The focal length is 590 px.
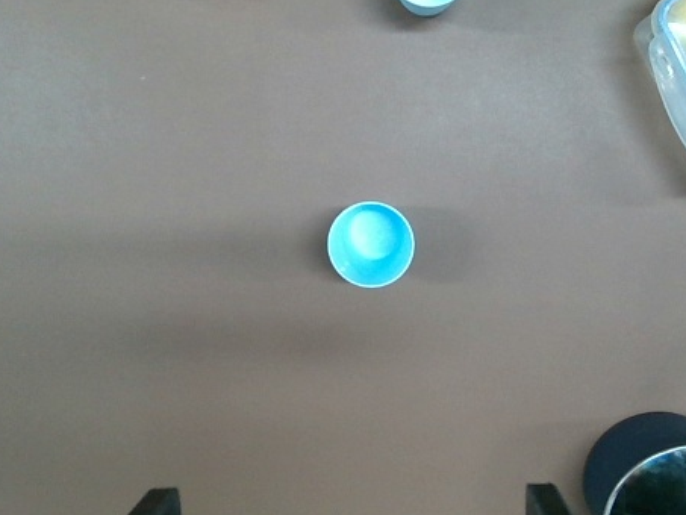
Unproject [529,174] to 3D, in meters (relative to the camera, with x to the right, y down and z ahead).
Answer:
(0.185, -0.082, 0.572)

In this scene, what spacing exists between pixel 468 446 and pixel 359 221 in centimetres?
27.3

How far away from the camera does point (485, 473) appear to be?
0.629 metres

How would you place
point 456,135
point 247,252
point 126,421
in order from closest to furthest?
point 456,135 → point 247,252 → point 126,421

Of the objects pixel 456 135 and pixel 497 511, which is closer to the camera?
pixel 456 135

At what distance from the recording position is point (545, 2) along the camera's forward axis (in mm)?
544

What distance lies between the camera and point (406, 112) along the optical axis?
575mm

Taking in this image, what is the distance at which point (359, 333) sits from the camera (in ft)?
2.027

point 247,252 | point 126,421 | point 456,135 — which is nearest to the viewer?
point 456,135

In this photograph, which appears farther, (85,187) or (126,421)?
(126,421)

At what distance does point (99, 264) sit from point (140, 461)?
226mm

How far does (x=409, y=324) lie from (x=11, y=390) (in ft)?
1.460

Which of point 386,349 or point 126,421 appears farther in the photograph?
point 126,421

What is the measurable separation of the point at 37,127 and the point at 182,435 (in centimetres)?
35.3

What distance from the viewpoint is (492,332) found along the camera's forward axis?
23.70 inches

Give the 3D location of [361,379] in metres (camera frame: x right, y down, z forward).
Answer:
(0.020, 0.131, 0.626)

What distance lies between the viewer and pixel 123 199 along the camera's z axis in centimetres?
62.0

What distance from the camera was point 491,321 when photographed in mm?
600

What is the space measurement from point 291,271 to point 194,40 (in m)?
0.243

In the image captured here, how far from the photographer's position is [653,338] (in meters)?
0.584

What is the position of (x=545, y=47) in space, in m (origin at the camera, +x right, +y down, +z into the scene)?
(0.194, -0.201, 0.550)

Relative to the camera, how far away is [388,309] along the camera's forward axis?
610 mm

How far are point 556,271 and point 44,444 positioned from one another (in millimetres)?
594
